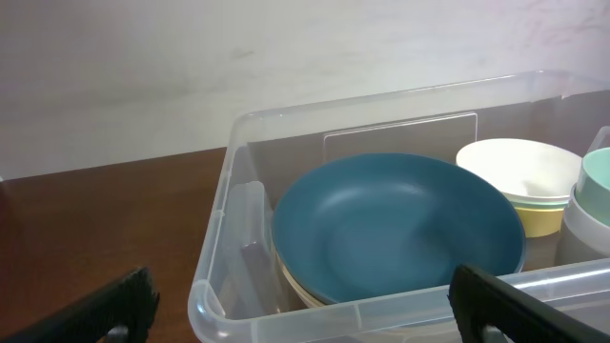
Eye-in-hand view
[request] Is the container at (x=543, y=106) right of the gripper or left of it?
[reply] Right.
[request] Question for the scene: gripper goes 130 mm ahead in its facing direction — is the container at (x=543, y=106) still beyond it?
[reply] Yes.
